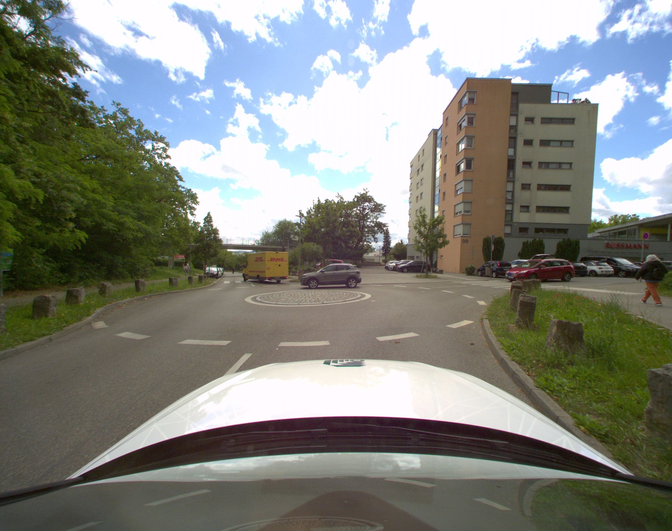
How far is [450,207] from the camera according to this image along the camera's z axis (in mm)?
35369

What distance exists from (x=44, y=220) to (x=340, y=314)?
9708mm

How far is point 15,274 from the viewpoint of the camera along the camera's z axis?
33.1ft

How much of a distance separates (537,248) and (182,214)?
4193 centimetres

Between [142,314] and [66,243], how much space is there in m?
4.06

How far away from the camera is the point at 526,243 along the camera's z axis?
27.7m

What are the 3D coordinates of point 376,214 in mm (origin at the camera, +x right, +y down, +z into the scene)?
(7800, -10745, 54835)

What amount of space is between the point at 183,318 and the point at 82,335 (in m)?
2.02

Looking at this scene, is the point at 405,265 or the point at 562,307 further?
the point at 405,265

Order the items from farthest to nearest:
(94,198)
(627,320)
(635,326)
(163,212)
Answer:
1. (163,212)
2. (94,198)
3. (627,320)
4. (635,326)

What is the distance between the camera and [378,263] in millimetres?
66229

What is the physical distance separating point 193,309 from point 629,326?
11642mm

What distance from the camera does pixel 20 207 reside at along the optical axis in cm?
568

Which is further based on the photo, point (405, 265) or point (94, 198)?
point (405, 265)

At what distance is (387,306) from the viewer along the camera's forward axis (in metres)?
8.97

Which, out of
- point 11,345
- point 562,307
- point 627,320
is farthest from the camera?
point 562,307

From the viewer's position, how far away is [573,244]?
27.4m

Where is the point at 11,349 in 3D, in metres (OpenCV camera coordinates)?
(-5.63, 1.44, 4.30)

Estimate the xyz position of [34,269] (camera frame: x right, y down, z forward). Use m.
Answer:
(-12.36, 0.22, 10.16)

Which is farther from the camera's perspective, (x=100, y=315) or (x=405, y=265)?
(x=405, y=265)

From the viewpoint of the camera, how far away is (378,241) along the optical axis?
50565 mm

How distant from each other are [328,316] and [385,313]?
1755 mm

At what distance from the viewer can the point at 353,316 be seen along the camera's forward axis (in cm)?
719
